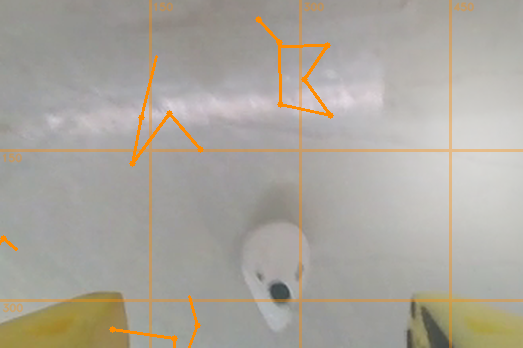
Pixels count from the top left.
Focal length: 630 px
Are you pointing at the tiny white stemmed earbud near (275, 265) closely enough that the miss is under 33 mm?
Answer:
yes
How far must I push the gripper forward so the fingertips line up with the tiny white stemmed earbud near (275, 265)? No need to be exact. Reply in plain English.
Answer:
The forward distance from the fingertips along the approach axis to the tiny white stemmed earbud near (275, 265) is 28 mm.
